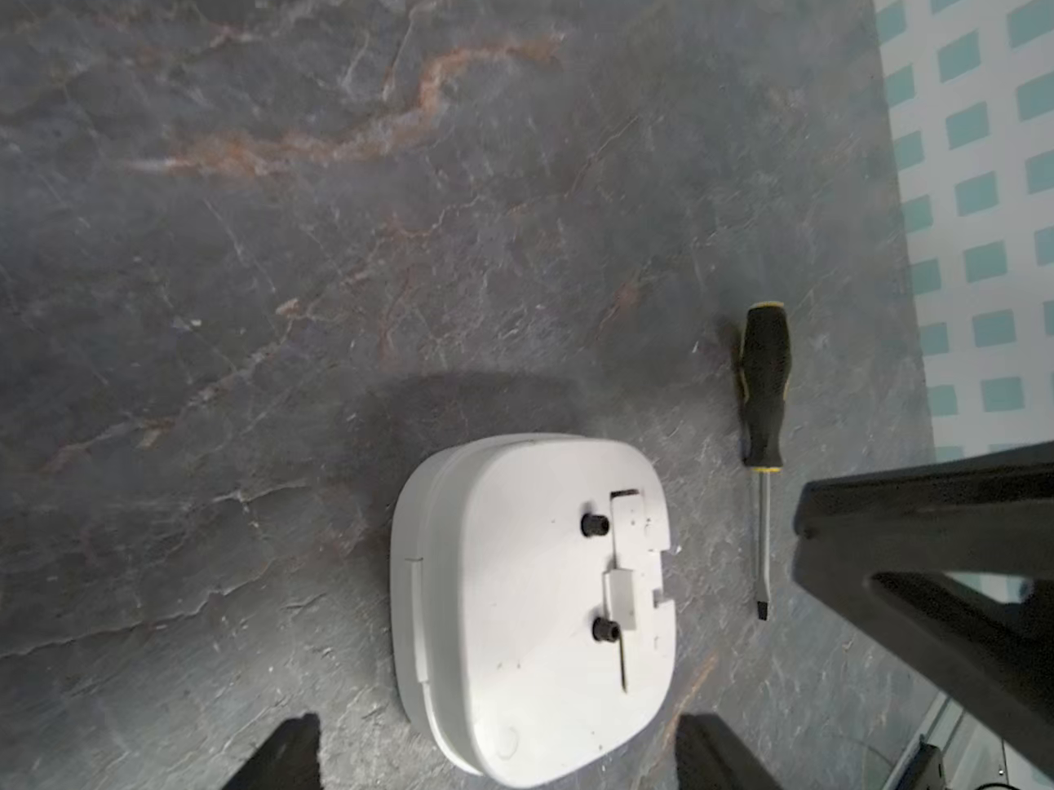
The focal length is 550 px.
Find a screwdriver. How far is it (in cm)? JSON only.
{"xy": [763, 346], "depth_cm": 28.0}
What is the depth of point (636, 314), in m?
0.246
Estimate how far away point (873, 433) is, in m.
0.413
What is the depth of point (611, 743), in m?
0.162
